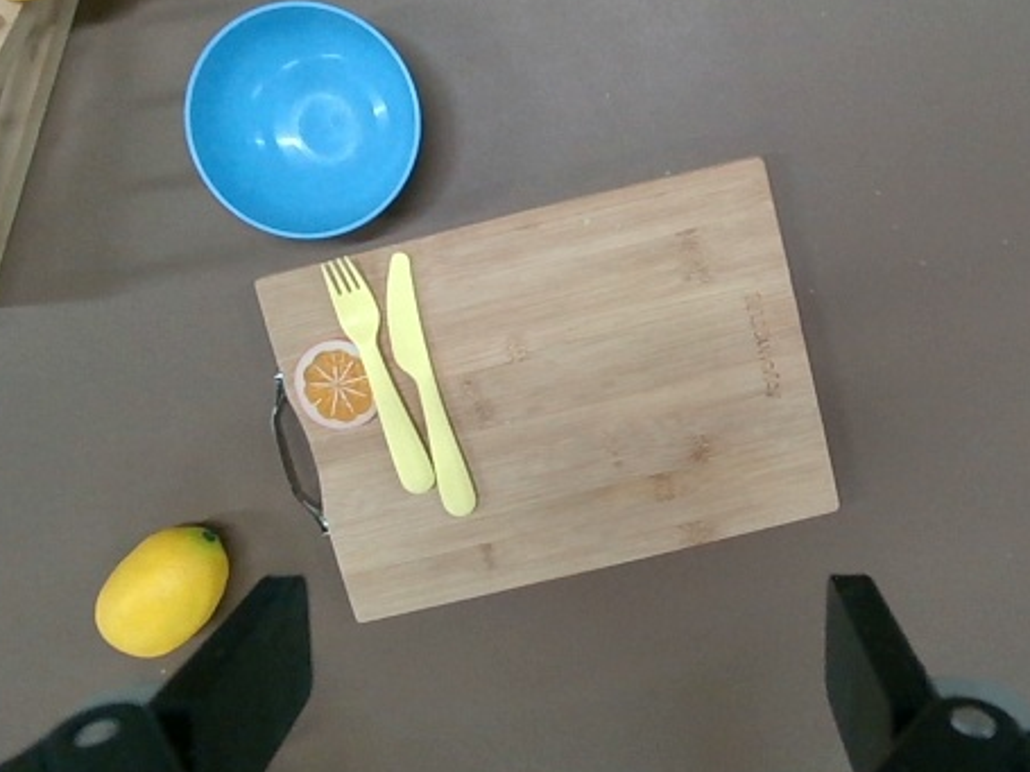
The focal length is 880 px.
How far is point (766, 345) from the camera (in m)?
0.559
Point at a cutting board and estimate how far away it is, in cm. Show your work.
Pixel: (614, 338)
Edge pixels: (311, 447), (803, 333)
Span in pixels = sqrt((803 - 311)^2 + (447 - 333)^2) = 505 px
Physical span ≈ 32.2 cm
Distance from the camera = focal length * physical span / span in pixels = 880 * 32.2 / 505 = 56.1 cm
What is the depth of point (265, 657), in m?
0.133
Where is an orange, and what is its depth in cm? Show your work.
Pixel: (333, 390)
Edge pixels: (317, 344), (344, 426)
Span in pixels = sqrt((344 - 317)^2 + (426 - 344)^2) = 86 px
Physical span ≈ 5.5 cm
Distance from the camera = focal length * physical span / span in pixels = 880 * 5.5 / 86 = 56.3 cm
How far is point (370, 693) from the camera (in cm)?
59.3
